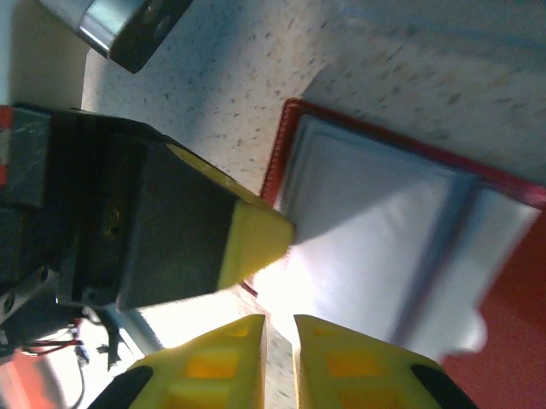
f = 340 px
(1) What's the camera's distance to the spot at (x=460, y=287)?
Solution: 114 millimeters
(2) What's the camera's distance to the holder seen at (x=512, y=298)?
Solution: 102 millimeters
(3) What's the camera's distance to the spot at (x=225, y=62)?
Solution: 174 millimeters
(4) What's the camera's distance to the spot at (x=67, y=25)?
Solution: 98 millimeters
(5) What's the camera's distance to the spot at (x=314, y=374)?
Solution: 60 millimeters
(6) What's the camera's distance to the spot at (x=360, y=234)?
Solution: 124 millimeters
